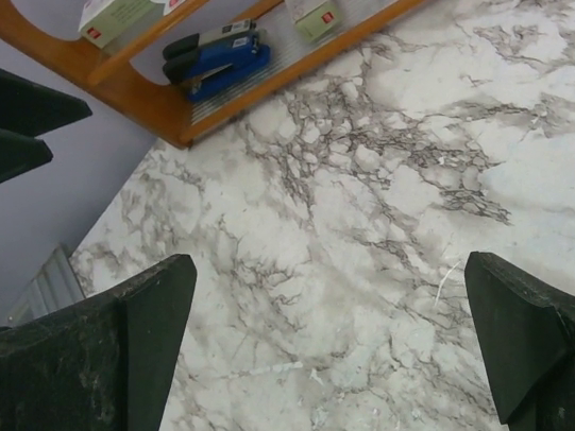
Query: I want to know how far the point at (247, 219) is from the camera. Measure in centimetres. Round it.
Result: 54 centimetres
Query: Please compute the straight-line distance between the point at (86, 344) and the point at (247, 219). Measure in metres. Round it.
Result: 0.45 metres
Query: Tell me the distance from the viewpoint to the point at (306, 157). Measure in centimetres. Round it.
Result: 52 centimetres
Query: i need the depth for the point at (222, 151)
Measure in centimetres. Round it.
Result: 63 centimetres
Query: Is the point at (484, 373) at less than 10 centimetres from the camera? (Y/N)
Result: N
